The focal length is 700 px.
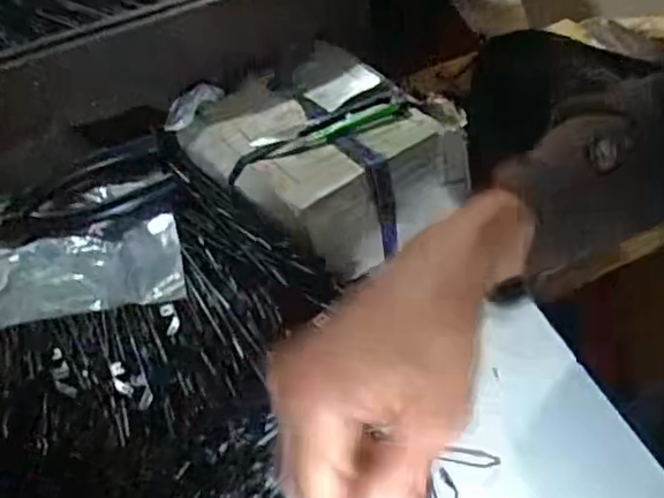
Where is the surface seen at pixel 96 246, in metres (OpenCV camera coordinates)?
(-0.140, -0.002, 0.424)

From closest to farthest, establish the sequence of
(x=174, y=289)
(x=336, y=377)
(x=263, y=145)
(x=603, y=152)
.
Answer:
(x=336, y=377), (x=603, y=152), (x=174, y=289), (x=263, y=145)

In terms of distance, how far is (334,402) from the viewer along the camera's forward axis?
0.25 meters

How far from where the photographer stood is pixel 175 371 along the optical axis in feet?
1.19

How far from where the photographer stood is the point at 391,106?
0.45m

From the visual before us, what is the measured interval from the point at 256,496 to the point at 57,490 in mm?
91

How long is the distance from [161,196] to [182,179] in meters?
0.02

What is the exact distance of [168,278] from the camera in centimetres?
39.9

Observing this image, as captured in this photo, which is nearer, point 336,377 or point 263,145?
point 336,377

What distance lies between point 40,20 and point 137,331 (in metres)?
0.48

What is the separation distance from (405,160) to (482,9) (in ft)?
2.42

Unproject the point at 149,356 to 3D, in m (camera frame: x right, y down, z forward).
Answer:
(-0.094, 0.056, 0.365)

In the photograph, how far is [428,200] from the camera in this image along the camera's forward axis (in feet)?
1.40

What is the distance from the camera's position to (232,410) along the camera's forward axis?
0.35m

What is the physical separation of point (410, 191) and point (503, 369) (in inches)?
4.59

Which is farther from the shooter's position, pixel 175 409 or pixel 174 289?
pixel 174 289

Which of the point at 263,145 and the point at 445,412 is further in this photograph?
the point at 263,145

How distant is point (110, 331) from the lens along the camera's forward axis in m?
0.37

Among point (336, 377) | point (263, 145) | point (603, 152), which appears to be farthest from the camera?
point (263, 145)

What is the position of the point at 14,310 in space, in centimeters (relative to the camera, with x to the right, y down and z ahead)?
(-16.7, 3.2, 37.8)

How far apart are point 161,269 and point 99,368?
0.07 metres

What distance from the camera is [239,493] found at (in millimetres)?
334

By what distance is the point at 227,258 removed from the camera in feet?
1.35
